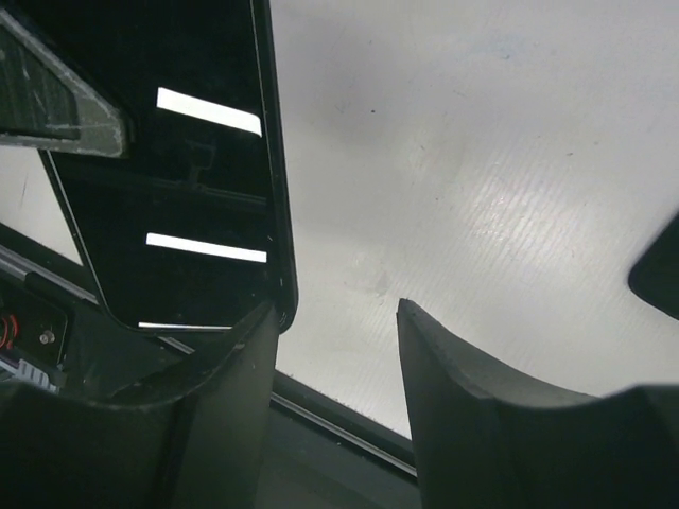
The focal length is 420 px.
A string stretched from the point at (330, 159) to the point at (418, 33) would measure one hundred six millimetres.
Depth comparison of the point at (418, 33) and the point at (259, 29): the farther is the point at (418, 33).
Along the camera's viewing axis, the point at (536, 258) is two hundred ninety-eight millimetres out.
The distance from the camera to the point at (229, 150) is one hundred twenty-two millimetres.
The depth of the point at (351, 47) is two hundred ninety-five millimetres.
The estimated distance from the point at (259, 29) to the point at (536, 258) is two hundred fifty-eight millimetres.
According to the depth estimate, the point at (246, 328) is one hundred thirteen millimetres from the camera.
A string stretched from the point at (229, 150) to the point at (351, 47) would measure two hundred fifteen millimetres.
